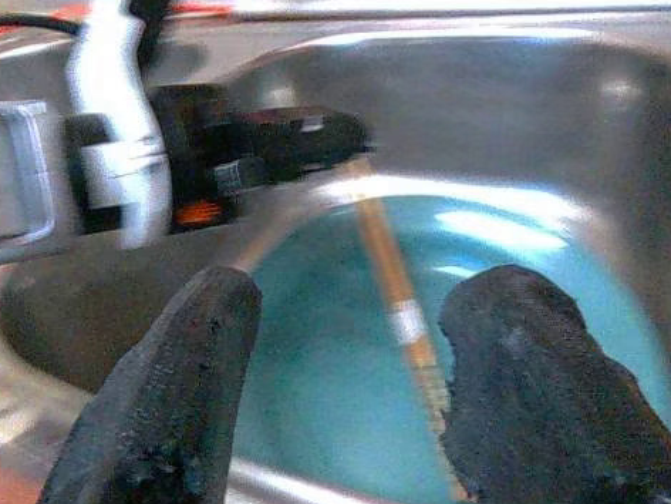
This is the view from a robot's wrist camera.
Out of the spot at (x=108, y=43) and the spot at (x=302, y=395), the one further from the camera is the spot at (x=302, y=395).
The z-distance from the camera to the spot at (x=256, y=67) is 18.7 inches.
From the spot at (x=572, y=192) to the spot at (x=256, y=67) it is 10.7 inches.
